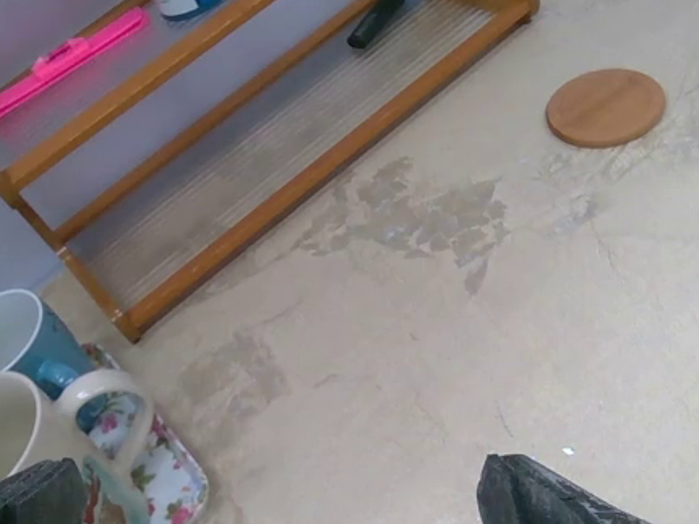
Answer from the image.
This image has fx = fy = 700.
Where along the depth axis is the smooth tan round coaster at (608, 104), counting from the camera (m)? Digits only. 0.561
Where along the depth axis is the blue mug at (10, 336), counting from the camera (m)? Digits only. 0.499
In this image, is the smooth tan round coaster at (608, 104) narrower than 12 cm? Yes
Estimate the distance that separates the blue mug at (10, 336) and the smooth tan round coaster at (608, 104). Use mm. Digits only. 498
